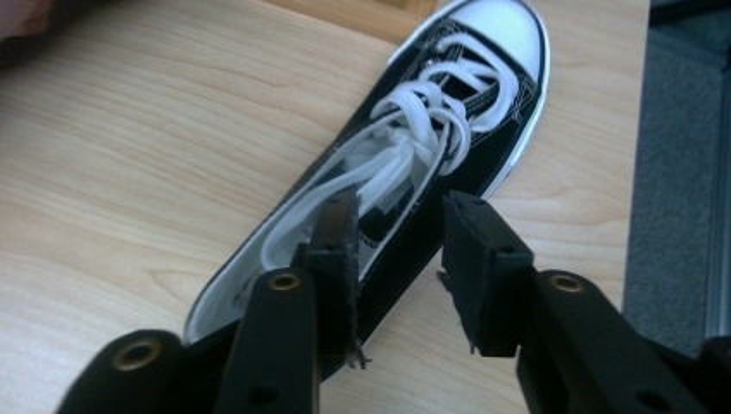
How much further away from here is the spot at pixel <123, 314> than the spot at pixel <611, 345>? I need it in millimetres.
128
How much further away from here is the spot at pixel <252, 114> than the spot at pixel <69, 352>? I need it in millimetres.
48
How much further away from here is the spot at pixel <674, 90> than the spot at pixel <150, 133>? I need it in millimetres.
803
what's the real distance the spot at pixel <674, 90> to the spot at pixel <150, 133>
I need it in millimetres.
1289
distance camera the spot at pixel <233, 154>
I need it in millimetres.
215
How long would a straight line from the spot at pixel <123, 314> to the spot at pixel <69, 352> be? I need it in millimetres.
27
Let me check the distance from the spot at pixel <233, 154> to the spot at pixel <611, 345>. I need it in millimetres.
201
